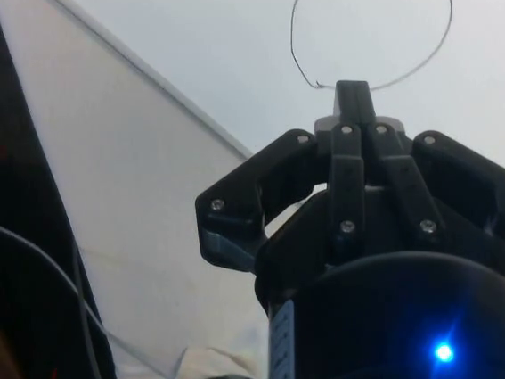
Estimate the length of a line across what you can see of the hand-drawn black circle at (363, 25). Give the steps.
Physical size ≈ 14.4 cm
Opposite edges: (290, 25), (450, 25)
Apparent size = 450 − 290 = 160 px
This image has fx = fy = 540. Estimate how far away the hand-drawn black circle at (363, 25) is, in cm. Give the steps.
Depth = focal length × physical size ÷ apparent size = 540 × 14.4 ÷ 160 = 48.6 cm
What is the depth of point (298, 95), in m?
0.55
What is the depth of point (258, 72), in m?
0.54
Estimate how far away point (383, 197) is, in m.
0.15
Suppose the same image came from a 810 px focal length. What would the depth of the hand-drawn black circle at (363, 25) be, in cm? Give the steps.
Depth = focal length × physical size ÷ apparent size = 810 × 14.4 ÷ 160 = 72.9 cm
